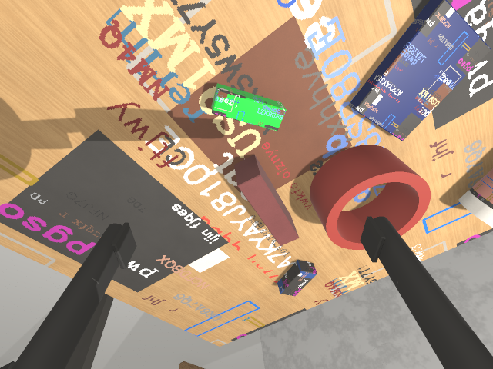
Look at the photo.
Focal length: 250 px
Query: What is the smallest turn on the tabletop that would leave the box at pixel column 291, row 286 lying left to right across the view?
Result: 64 degrees
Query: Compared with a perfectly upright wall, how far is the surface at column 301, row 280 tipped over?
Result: 90 degrees
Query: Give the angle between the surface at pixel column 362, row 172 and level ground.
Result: 90 degrees
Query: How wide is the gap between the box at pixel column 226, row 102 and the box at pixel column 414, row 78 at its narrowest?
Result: 2.3 inches
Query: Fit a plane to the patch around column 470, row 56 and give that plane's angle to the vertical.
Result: 90 degrees
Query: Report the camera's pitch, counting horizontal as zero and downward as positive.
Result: 53 degrees
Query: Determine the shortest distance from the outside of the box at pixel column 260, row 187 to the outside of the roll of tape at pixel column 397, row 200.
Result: 1.1 inches
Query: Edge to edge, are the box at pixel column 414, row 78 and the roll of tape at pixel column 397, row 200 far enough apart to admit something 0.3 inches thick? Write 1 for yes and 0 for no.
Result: 1
